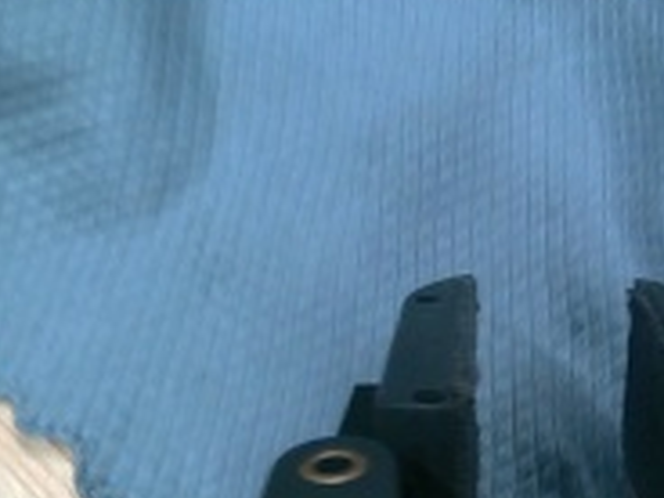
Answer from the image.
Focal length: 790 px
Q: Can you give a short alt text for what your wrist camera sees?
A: A robot gripper's dark fingers hover over a textured blue cloth with a pale surface showing at one corner.
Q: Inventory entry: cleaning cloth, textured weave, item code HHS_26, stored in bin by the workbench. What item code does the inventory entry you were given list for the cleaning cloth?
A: The item code listed for the cleaning cloth is HHS_26.
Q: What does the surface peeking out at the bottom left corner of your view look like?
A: Pale, light wood-like surface
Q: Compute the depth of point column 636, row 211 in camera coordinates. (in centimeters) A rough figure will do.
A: 12cm.
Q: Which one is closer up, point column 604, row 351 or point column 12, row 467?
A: Point column 604, row 351.
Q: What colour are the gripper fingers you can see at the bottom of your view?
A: The gripper fingers are black.
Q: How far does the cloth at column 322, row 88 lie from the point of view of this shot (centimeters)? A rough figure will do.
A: 13cm.
